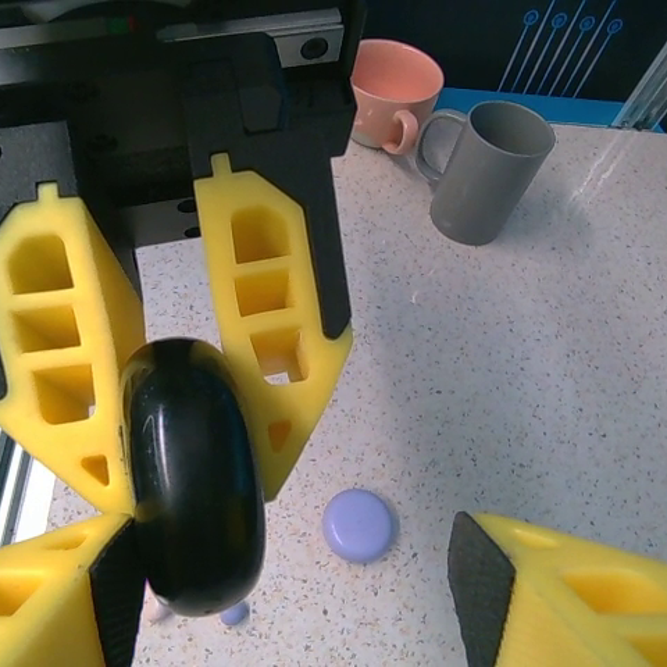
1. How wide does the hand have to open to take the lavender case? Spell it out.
Five centimetres
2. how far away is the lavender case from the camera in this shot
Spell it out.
Thirty-seven centimetres
